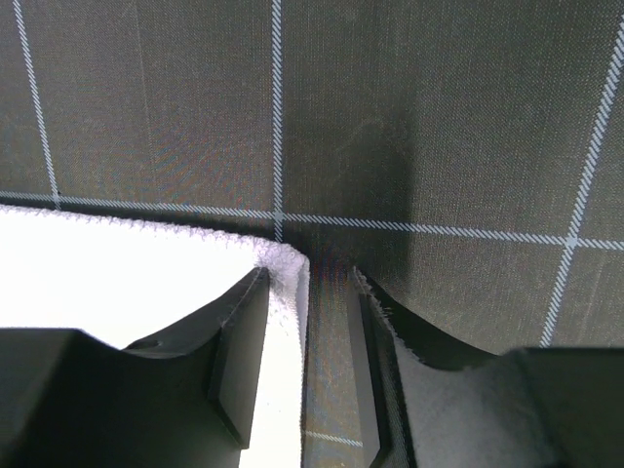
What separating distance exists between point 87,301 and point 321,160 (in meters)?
0.133

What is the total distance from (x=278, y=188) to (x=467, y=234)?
7.2 cm

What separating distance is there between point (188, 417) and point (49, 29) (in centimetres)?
16.6

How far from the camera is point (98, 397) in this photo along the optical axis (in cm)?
3.9

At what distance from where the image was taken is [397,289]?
5.88 inches

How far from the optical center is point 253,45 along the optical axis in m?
0.134

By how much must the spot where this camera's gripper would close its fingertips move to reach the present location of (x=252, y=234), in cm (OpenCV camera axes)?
(-2.2, -1.8, 0.8)

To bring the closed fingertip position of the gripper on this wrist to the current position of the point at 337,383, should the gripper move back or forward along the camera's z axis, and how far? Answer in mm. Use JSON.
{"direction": "forward", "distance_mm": 21}

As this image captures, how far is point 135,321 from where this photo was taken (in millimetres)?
179

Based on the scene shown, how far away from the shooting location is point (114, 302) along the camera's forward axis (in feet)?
0.586

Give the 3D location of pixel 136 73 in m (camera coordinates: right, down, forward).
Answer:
(-0.069, -0.063, 0.148)

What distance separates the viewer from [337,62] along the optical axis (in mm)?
129

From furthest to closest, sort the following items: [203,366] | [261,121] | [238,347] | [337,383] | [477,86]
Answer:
1. [337,383]
2. [261,121]
3. [477,86]
4. [238,347]
5. [203,366]

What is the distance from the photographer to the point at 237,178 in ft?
0.496

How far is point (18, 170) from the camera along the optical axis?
177 millimetres

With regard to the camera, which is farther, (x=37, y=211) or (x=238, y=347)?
(x=37, y=211)

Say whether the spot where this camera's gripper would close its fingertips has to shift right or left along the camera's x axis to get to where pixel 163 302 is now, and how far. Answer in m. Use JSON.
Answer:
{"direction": "left", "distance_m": 0.065}

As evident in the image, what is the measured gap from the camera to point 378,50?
0.125 metres

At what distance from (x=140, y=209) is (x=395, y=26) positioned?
12.5 cm

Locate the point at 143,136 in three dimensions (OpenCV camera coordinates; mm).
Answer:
(-69, -40, 155)

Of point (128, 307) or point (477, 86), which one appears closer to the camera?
point (477, 86)

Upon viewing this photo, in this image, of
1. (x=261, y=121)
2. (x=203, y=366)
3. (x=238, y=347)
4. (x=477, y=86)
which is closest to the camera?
(x=203, y=366)

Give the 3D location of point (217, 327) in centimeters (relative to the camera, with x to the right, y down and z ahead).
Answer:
(-2.1, 2.1, 8.6)

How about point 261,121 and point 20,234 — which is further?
point 20,234

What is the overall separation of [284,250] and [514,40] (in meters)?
0.104

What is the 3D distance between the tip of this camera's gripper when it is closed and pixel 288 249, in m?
0.014

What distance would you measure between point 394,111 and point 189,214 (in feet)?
0.303
